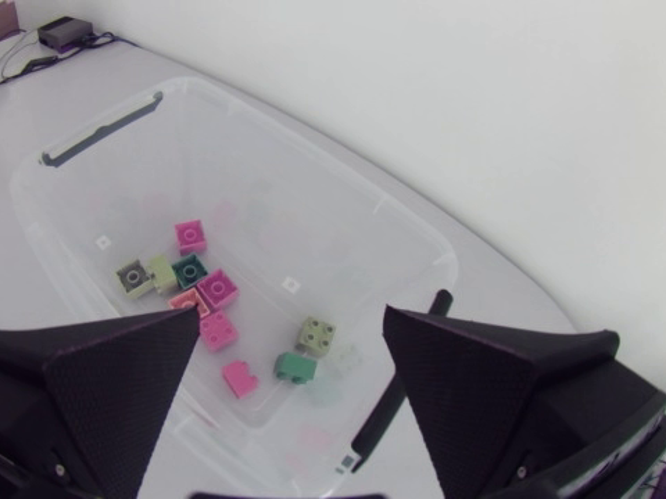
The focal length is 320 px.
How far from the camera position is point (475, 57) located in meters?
0.33

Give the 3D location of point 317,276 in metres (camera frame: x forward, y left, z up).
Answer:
(0.304, 0.015, -0.026)

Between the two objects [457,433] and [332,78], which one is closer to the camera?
[457,433]

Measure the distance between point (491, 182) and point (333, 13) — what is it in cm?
34.6

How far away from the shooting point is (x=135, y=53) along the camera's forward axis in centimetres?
53.5

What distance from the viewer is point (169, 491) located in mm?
198

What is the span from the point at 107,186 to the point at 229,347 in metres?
0.20

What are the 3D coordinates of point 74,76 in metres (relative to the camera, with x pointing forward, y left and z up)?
(0.441, 0.562, 0.383)

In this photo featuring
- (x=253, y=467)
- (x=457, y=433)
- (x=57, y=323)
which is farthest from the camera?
(x=57, y=323)

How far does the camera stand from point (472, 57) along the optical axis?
327mm

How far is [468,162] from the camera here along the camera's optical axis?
1.435 ft

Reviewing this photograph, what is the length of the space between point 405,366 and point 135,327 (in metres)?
0.08

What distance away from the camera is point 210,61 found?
0.52 metres

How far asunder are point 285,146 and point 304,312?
7.30 inches

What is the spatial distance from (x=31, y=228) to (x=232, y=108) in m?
0.18

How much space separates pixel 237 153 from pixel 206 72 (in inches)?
17.40

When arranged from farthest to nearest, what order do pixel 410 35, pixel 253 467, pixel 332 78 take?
pixel 332 78 → pixel 410 35 → pixel 253 467

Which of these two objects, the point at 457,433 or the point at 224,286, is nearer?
the point at 457,433

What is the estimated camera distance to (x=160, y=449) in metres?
0.22

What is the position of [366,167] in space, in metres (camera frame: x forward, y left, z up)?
(0.504, -0.057, 0.134)

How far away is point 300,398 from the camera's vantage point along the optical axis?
0.29 metres

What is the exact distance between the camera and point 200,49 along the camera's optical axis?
505 millimetres

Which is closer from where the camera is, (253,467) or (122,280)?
(253,467)
